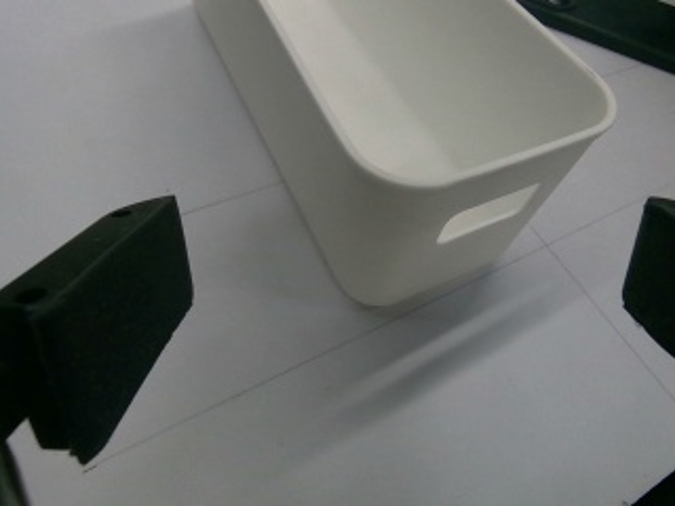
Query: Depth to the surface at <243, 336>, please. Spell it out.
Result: Nineteen centimetres
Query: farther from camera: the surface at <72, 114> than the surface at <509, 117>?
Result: Yes
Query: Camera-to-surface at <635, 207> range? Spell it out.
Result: Twenty-four centimetres
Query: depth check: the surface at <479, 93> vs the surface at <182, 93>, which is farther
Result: The surface at <182, 93>
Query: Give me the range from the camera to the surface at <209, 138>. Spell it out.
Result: Twenty-five centimetres
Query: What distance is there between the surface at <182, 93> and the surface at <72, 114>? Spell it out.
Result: Six centimetres
